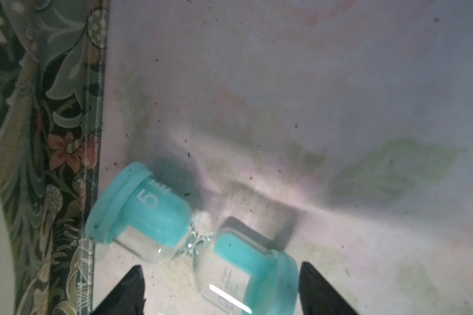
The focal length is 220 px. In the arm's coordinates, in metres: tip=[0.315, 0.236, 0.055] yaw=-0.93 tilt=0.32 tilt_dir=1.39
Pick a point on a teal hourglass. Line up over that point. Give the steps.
Teal hourglass: pixel (170, 226)
Spot straight below the gripper: (229, 219)
Gap right in the picture: about -0.027 m
Gap up in the picture: about 0.007 m, ignoring height (the point only appears below the landing spot because of the viewpoint)
Picture right, in the arm's axes = (cos(yaw), sin(yaw)) = (cos(-0.93), sin(-0.93)) = (0.598, -0.802)
Picture up, in the arm's axes = (-sin(yaw), cos(yaw)) = (0.802, 0.598)
Move = gap right * picture right + gap up * picture up = -0.027 * (0.598, -0.802) + 0.007 * (0.802, 0.598) = (-0.011, 0.026) m
Goal = tip + move = (0.315, 0.236) + (-0.011, 0.026) = (0.304, 0.262) m
Length of the move = sqrt((-0.011)^2 + 0.026^2) = 0.028 m
Lined up to begin with (within 0.02 m)? 0.028 >= 0.02, so no
